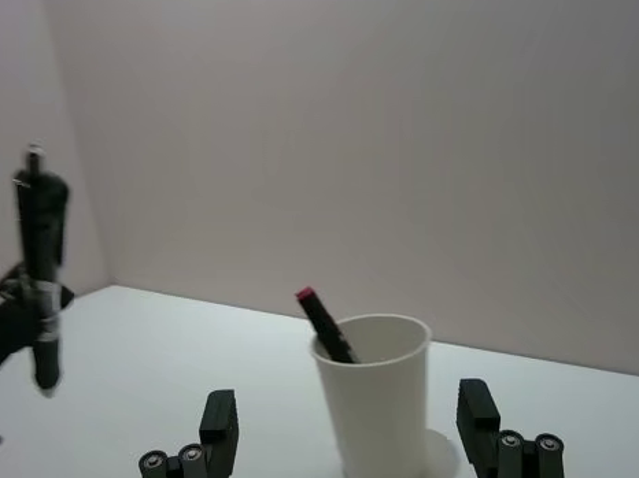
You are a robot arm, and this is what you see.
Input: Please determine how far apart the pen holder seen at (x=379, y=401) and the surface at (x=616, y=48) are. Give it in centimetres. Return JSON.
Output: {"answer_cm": 34.3}
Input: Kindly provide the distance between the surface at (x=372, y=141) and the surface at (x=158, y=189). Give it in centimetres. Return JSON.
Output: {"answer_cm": 38.2}
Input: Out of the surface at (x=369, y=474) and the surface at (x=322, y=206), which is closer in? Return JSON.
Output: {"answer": "surface at (x=369, y=474)"}
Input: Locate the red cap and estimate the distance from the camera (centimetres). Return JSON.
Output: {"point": [306, 293], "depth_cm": 39.6}
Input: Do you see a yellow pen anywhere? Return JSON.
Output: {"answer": false}
